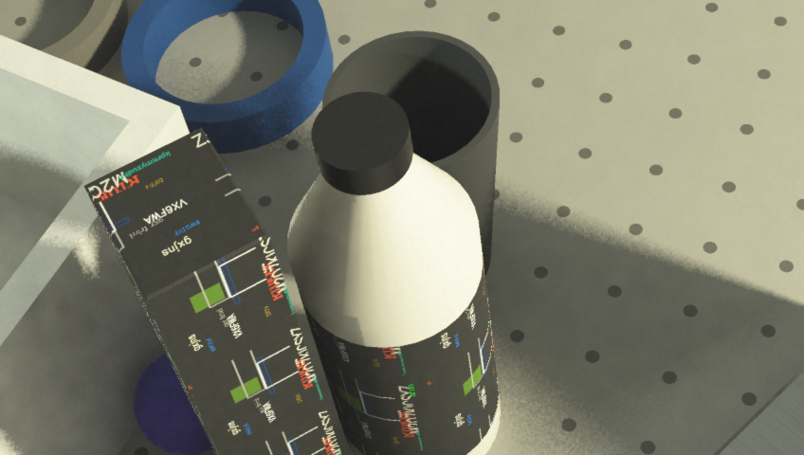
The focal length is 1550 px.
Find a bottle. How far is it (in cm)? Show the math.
Pixel: (394, 288)
Edge pixels: (297, 288), (483, 265)
Size in the image = √((483 − 297)² + (288 − 265)²) = 187 px
Real size ≈ 6.3 cm
Distance = focal length × real size / size in the image = 1550 × 6.3 / 187 = 52.2 cm
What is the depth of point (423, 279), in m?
0.498
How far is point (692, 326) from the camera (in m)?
0.641
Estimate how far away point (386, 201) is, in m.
0.481
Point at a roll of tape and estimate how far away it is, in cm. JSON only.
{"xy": [248, 113], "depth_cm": 69.7}
